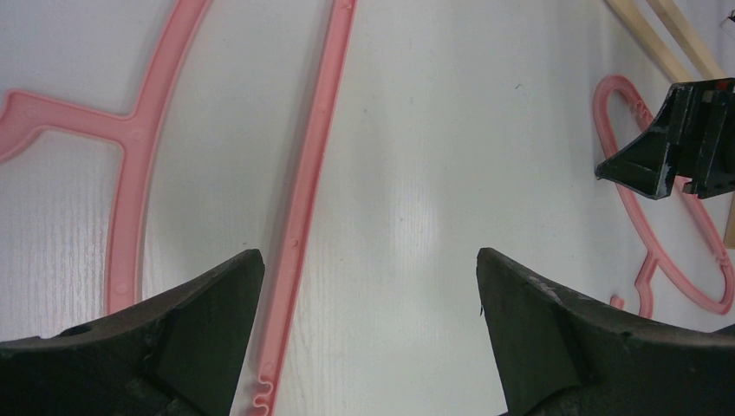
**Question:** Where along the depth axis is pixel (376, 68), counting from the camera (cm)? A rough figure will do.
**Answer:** 28

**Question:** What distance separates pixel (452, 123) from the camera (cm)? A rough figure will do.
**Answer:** 32

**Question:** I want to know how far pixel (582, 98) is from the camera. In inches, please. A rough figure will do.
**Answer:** 16

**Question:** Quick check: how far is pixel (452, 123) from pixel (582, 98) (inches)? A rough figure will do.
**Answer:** 7

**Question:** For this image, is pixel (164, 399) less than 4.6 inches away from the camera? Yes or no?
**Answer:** yes

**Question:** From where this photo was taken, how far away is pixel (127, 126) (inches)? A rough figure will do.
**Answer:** 8

